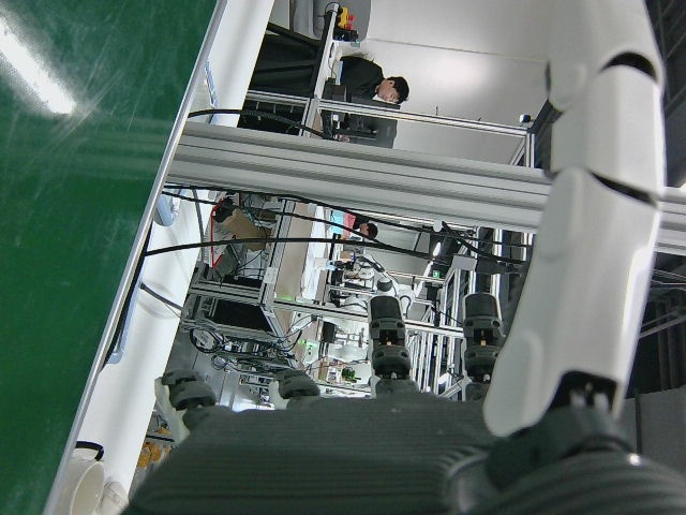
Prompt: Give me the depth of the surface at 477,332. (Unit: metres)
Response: Measured from the camera, the surface at 477,332 is 0.224 m away.

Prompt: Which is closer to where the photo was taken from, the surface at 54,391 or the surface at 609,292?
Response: Out of the surface at 54,391 and the surface at 609,292, closest to the camera is the surface at 609,292.

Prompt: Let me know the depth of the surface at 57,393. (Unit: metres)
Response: In camera coordinates, the surface at 57,393 has a depth of 0.247 m.

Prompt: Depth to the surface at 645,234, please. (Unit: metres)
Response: From the viewpoint of this photo, the surface at 645,234 is 0.076 m away.

